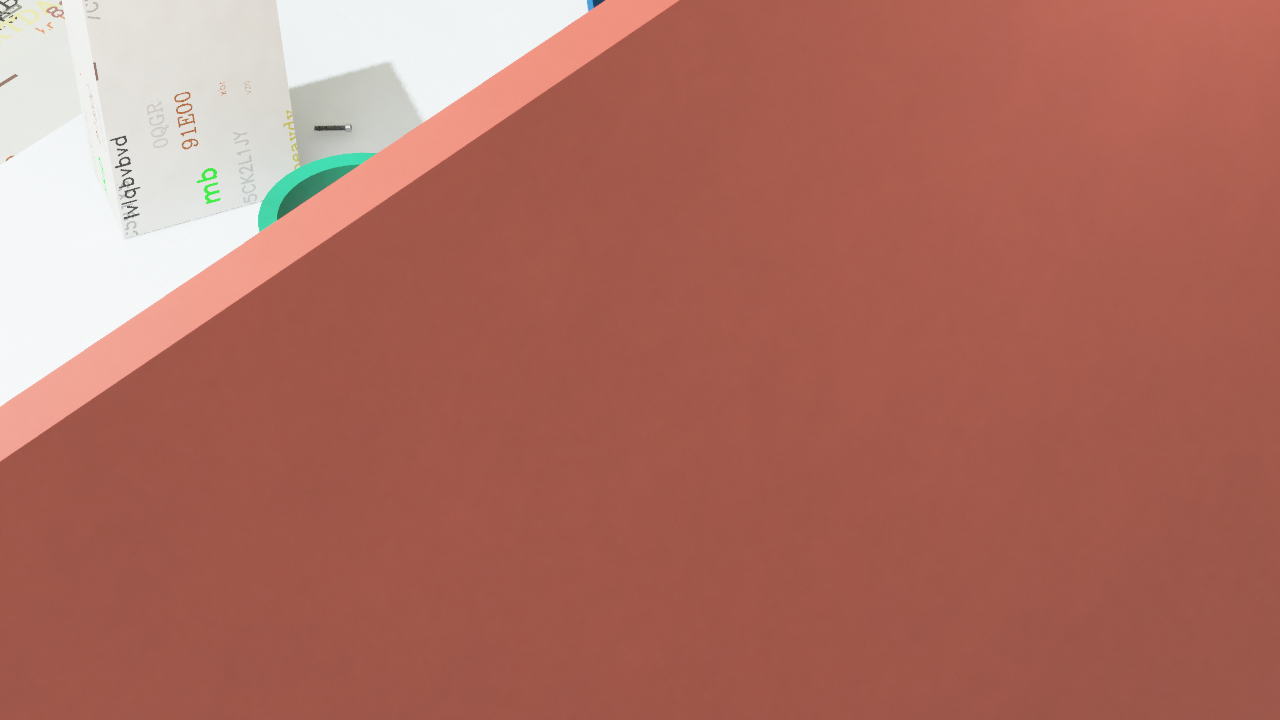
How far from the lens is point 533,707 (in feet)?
5.553

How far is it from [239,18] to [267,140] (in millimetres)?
81

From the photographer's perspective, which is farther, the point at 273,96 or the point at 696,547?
the point at 273,96

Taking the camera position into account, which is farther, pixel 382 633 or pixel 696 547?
pixel 696 547

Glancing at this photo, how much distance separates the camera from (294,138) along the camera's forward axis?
7.632ft

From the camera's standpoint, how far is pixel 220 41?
227.1 centimetres

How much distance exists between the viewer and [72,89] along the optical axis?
3.578m

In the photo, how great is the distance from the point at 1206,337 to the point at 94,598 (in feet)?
2.148

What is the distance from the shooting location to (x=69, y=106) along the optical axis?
356.2 centimetres

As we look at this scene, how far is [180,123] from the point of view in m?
2.294

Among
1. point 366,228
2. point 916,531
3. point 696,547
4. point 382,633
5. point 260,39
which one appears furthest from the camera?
point 260,39

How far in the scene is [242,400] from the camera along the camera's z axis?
1.482m

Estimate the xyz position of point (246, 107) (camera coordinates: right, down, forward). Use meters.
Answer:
(-0.202, -0.129, 2.303)

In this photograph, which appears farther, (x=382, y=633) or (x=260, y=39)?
(x=260, y=39)

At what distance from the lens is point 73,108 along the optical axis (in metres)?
3.560

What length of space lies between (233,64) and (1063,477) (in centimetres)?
56.7

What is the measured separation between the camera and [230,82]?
2.289 meters

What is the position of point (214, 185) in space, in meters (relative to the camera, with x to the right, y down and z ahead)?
(-0.220, -0.090, 2.327)

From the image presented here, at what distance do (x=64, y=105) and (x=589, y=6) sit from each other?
1.340 metres

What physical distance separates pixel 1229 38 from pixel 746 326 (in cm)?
29.4

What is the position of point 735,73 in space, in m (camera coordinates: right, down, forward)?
(0.034, -0.103, 1.609)

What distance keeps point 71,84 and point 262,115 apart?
1303 millimetres

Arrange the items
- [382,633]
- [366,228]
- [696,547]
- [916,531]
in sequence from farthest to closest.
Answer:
1. [916,531]
2. [696,547]
3. [382,633]
4. [366,228]
